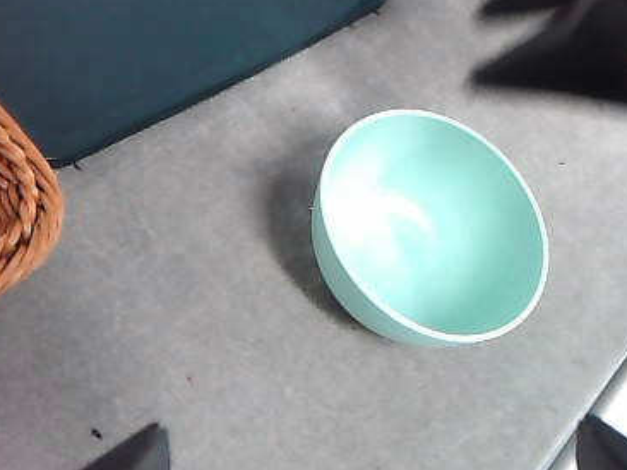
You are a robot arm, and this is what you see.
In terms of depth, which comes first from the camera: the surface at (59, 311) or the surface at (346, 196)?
The surface at (59, 311).

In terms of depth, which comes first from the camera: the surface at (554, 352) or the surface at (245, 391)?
The surface at (245, 391).

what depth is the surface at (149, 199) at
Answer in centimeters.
37.3 centimeters.

